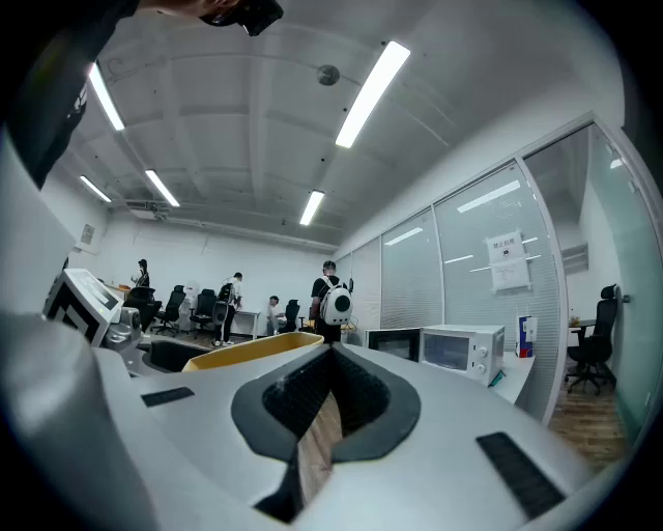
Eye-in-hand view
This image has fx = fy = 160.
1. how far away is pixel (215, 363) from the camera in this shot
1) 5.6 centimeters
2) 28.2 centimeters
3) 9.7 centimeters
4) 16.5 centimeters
4)
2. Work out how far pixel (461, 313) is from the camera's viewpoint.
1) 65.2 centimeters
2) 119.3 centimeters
2)
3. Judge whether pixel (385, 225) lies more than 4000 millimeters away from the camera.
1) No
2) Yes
1)
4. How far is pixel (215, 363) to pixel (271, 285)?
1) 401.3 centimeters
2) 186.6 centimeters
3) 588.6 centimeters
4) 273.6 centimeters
1)
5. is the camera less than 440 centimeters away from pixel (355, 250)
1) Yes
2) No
1)
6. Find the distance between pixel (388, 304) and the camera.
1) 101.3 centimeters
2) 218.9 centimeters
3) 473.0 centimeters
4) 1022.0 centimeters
2)
